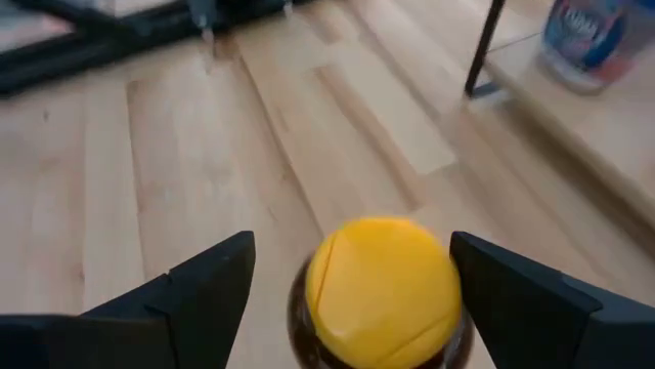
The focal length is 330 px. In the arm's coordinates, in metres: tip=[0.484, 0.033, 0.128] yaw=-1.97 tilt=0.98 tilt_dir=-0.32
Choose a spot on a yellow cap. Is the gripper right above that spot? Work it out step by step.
Yellow cap: pixel (384, 289)
Spot straight below the gripper: (356, 243)
Gap right in the image ≈ 0.007 m
Gap up in the image ≈ -0.017 m
Image right, in the arm's axes = (cos(yaw), sin(yaw)) = (cos(-1.97), sin(-1.97)) = (-0.389, -0.921)
Image up, in the arm's axes = (-sin(yaw), cos(yaw)) = (0.921, -0.389)
Move = gap right × image right + gap up × image up = 0.007 × (-0.389, -0.921) + (-0.017) × (0.921, -0.389) = (-0.018, 0.000) m
New position = tip + move = (0.484, 0.033) + (-0.018, 0.000) = (0.466, 0.033) m
Distance to move = √((-0.018)² + 0.000²) = 0.018 m
Lined up (within 0.02 m)? 0.018 < 0.02, so yes
